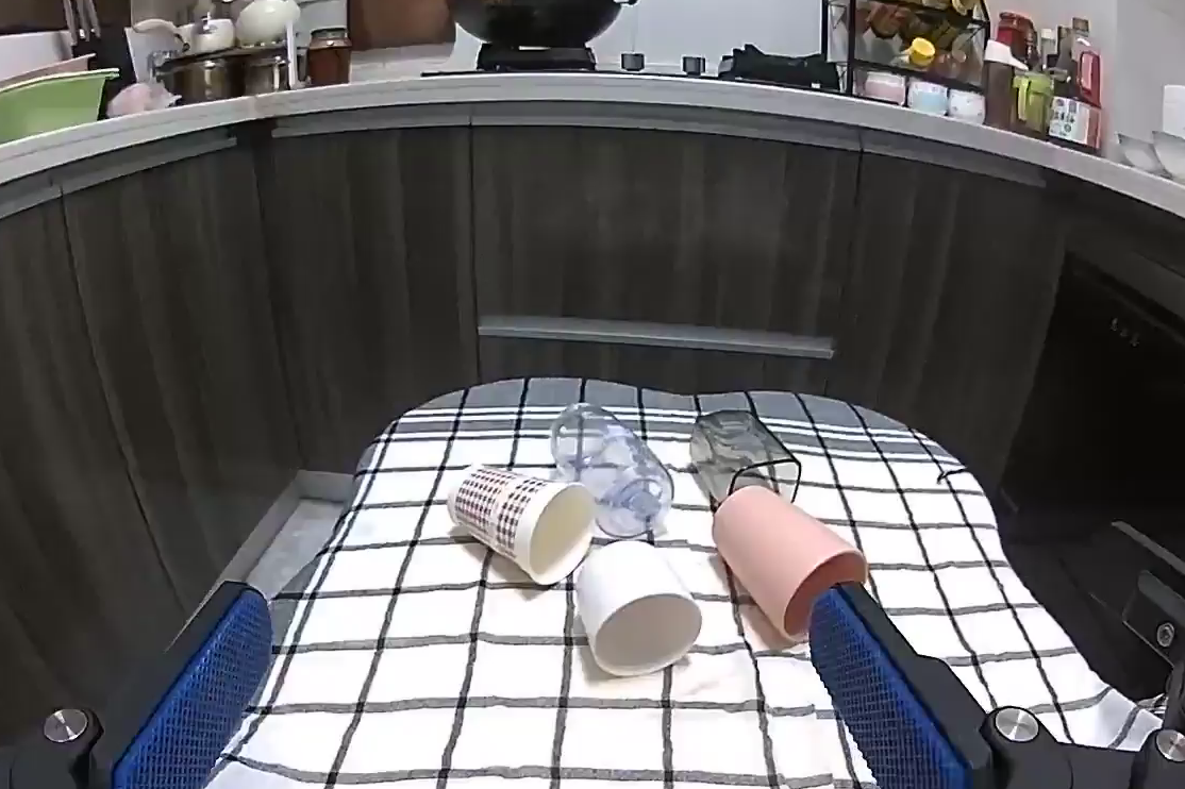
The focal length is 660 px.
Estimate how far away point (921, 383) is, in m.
1.00
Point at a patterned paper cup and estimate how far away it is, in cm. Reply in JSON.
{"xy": [533, 522], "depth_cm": 42.1}
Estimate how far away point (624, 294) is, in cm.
101.9
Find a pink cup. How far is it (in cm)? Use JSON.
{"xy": [774, 546], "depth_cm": 39.9}
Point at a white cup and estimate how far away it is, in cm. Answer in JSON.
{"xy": [639, 618], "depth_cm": 35.7}
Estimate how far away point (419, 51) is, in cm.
136.1
